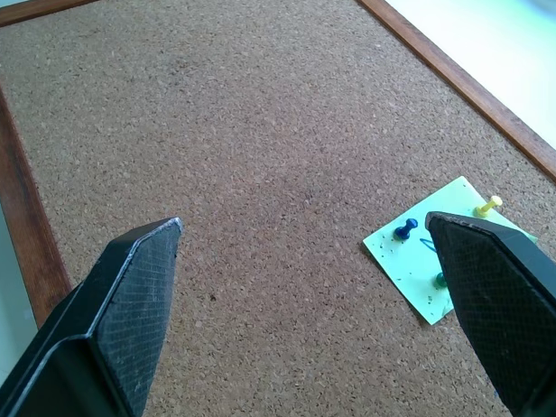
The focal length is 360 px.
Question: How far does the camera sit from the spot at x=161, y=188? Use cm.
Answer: Depth: 19.6 cm.

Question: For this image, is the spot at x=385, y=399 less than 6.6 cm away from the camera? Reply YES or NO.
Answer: NO

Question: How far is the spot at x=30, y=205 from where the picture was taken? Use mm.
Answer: Approximately 184 mm.

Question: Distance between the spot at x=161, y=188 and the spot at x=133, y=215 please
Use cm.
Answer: That's roughly 2.1 cm.

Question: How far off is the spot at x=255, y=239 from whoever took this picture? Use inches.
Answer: 7.3 in, roughly.

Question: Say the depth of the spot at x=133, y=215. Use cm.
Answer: Around 18.7 cm.

